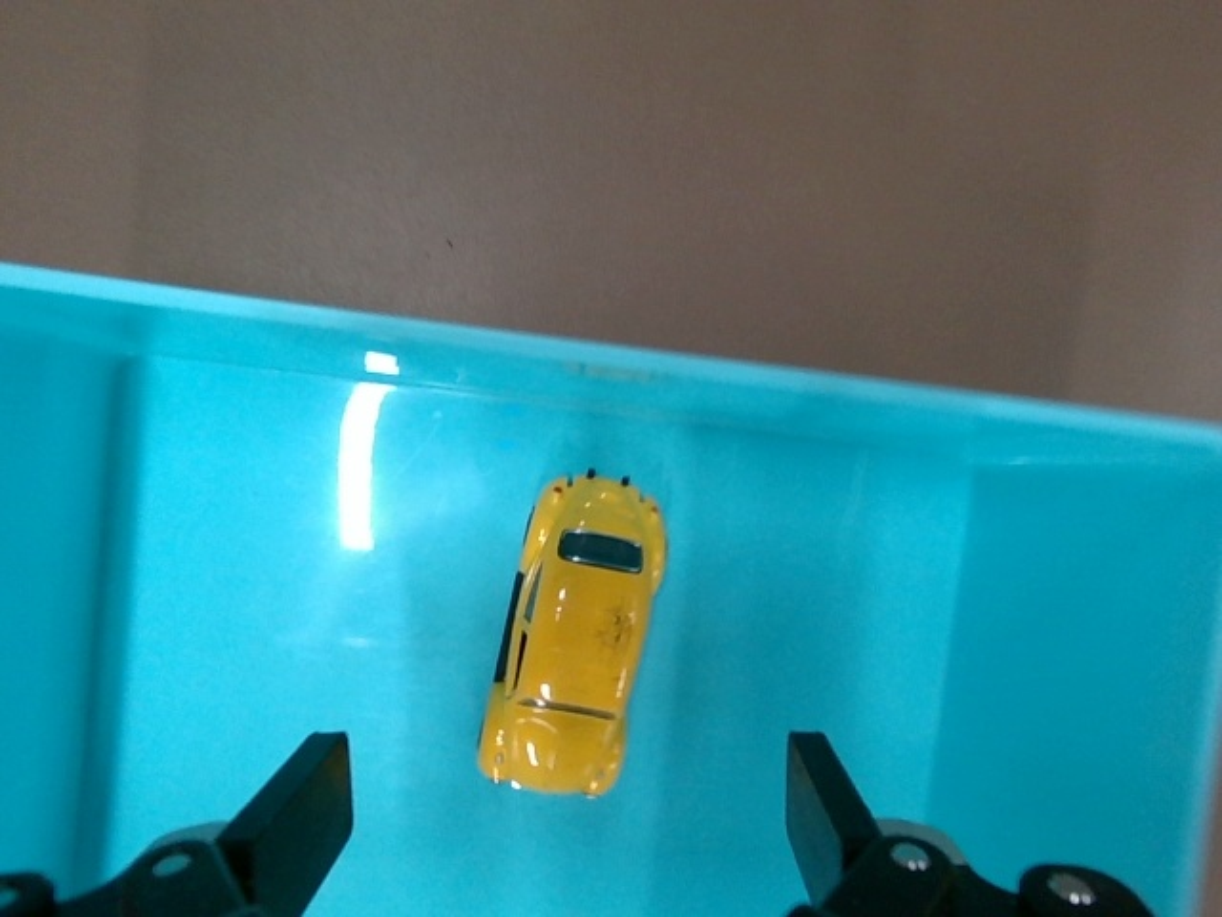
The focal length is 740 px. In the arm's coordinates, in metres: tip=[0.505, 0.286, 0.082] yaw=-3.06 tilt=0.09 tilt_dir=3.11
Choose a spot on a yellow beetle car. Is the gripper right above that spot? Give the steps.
Yellow beetle car: pixel (573, 637)
Spot straight below the gripper: (565, 667)
Gap right in the picture ≈ 0.003 m
Gap up in the picture ≈ 0.009 m
Picture right, in the arm's axes = (cos(yaw), sin(yaw)) = (cos(-3.06), sin(-3.06)) = (-0.997, -0.082)
Picture up, in the arm's axes = (-sin(yaw), cos(yaw)) = (0.082, -0.997)
Move = gap right * picture right + gap up * picture up = 0.003 * (-0.997, -0.082) + 0.009 * (0.082, -0.997) = (-0.002, -0.009) m
New position = tip + move = (0.505, 0.286) + (-0.002, -0.009) = (0.503, 0.277) m
Length of the move = sqrt((-0.002)^2 + (-0.009)^2) = 0.009 m
Lined up (within 0.02 m)? 0.009 < 0.02, so yes
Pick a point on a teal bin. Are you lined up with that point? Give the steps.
Teal bin: pixel (210, 575)
Spot straight below the gripper: (565, 667)
Gap right in the picture ≈ -0.116 m
Gap up in the picture ≈ 0.021 m
Picture right, in the arm's axes = (cos(yaw), sin(yaw)) = (cos(-3.06), sin(-3.06)) = (-0.997, -0.082)
Picture up, in the arm's axes = (-sin(yaw), cos(yaw)) = (0.082, -0.997)
Move = gap right * picture right + gap up * picture up = -0.116 * (-0.997, -0.082) + 0.021 * (0.082, -0.997) = (0.117, -0.011) m
New position = tip + move = (0.505, 0.286) + (0.117, -0.011) = (0.622, 0.275) m
Length of the move = sqrt(0.117^2 + (-0.011)^2) = 0.118 m
Lined up (within 0.02 m)? 0.118 >= 0.02, so no
